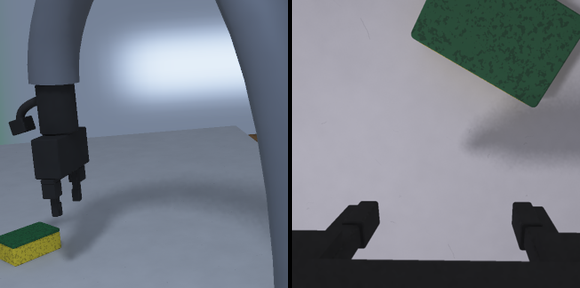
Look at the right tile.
**What planar nudge makes the fingers point straight at the sponge at pixel (503, 40)? Tell me briefly.**
Go 33mm right and 88mm up.

**Does the TCP fall short of the sponge at pixel (503, 40) after 90mm along its heading? (Y/N)**
N

